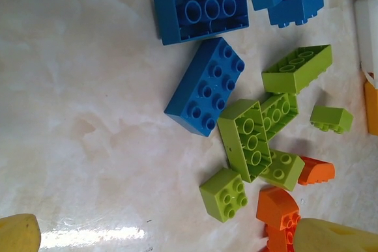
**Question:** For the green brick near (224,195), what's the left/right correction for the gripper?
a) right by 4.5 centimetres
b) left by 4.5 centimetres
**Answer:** a

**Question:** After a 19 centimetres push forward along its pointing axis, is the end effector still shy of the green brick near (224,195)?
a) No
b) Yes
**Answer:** a

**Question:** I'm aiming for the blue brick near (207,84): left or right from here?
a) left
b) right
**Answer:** b

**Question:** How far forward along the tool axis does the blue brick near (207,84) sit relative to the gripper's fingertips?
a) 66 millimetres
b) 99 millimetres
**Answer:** b

